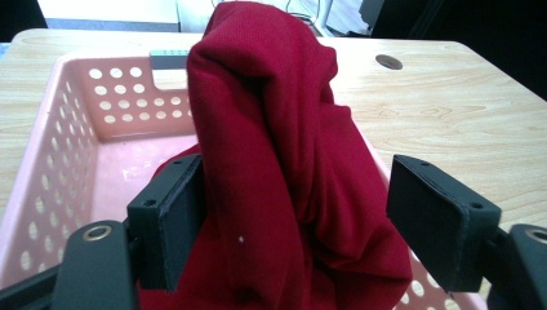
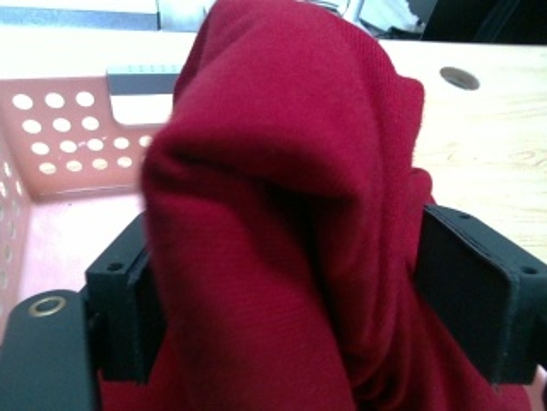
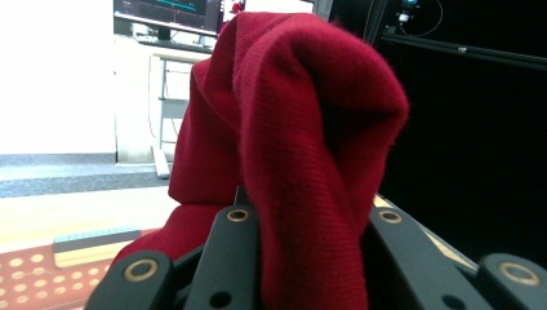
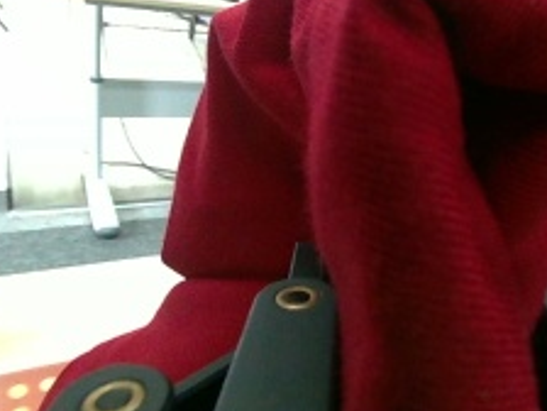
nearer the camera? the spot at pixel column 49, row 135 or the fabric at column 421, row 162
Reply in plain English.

That's the fabric at column 421, row 162.

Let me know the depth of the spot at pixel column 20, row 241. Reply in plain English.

I'd say 169.1 centimeters.

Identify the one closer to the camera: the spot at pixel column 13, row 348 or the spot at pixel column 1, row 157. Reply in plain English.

Going with the spot at pixel column 13, row 348.

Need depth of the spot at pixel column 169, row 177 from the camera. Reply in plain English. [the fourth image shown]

Roughly 219.1 centimeters from the viewpoint.

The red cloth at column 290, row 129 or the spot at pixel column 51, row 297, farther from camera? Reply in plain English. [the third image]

The spot at pixel column 51, row 297 is further.

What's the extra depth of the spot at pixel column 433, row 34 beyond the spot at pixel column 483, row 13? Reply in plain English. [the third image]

Roughly 16.4 centimeters.

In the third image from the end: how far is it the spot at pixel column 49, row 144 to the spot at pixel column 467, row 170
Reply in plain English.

It comes to 32.8 centimeters.

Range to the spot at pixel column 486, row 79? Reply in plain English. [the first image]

50.4 centimeters, roughly.

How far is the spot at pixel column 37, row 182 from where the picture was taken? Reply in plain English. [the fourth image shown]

The spot at pixel column 37, row 182 sits about 194.9 centimeters away.

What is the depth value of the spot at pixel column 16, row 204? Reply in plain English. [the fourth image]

Close to 185.8 centimeters.

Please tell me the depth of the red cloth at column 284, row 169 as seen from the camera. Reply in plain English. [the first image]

Roughly 10.0 centimeters.

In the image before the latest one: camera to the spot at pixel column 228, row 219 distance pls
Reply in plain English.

The camera is 7.8 centimeters from the spot at pixel column 228, row 219.

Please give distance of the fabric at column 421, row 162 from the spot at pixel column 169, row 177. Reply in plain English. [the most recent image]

I get 218.2 centimeters.

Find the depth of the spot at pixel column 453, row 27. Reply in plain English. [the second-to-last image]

118.0 centimeters from the camera.

